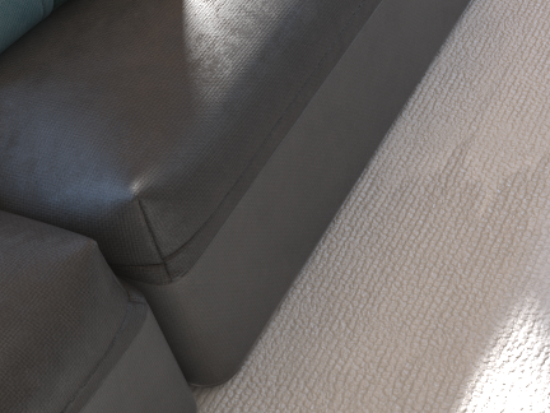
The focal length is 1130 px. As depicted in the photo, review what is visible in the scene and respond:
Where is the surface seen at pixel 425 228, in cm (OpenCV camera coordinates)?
(22, 3, 164)

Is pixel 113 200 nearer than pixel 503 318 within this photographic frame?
Yes

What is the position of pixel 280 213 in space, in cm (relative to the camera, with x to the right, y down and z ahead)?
(1, 1, 155)

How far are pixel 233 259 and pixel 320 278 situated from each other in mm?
202

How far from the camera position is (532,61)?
186cm

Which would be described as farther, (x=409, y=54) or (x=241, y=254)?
(x=409, y=54)

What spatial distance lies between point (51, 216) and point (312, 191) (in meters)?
0.40

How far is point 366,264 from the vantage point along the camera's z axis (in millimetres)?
1623

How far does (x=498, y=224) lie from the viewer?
1614mm

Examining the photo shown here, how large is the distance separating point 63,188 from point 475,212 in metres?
0.62

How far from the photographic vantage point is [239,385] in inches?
60.0

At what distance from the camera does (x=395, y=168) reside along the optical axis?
175 cm

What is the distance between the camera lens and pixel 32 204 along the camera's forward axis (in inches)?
54.1

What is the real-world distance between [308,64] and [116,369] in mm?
491

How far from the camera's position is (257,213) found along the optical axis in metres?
1.49

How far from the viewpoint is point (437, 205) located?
1671 millimetres

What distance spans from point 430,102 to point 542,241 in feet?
1.21

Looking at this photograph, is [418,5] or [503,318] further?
[418,5]

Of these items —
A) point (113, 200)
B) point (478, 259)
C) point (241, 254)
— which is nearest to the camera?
point (113, 200)

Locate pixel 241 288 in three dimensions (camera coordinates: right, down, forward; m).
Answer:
(-0.04, 0.11, 1.49)

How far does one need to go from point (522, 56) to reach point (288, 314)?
634 mm

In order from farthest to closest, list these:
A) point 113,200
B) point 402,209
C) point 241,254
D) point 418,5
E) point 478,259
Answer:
point 418,5 → point 402,209 → point 478,259 → point 241,254 → point 113,200

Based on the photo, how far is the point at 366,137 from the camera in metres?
1.73
